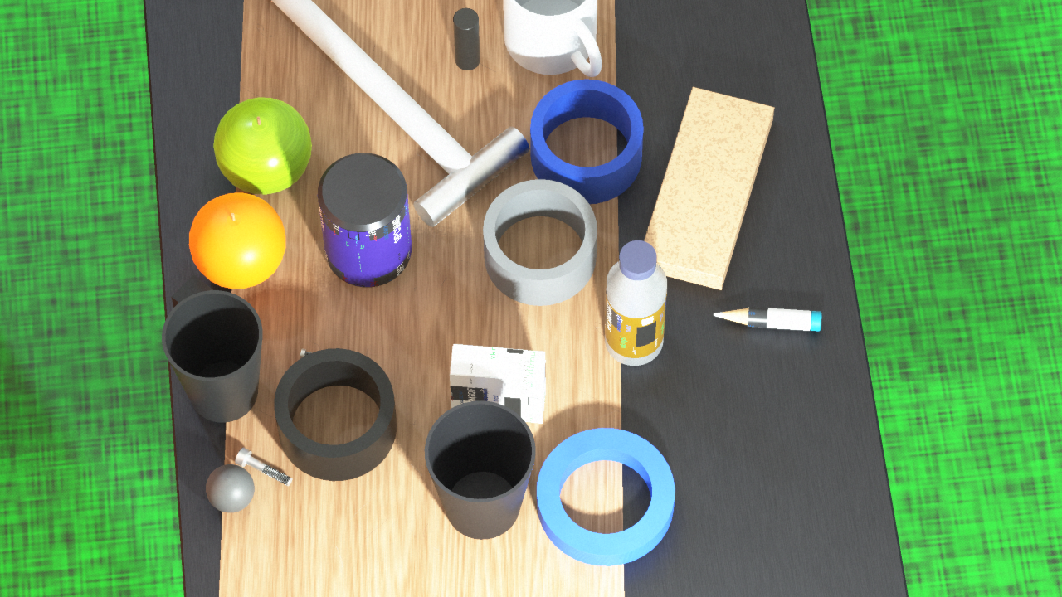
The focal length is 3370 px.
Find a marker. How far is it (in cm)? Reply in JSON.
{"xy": [775, 318], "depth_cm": 283.2}
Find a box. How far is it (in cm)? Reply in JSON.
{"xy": [708, 186], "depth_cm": 288.0}
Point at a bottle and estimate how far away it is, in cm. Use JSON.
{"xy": [635, 305], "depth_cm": 273.2}
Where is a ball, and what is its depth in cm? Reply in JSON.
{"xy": [230, 488], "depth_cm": 274.0}
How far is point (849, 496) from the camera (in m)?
2.777
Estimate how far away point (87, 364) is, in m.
3.519
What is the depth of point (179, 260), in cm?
287.8
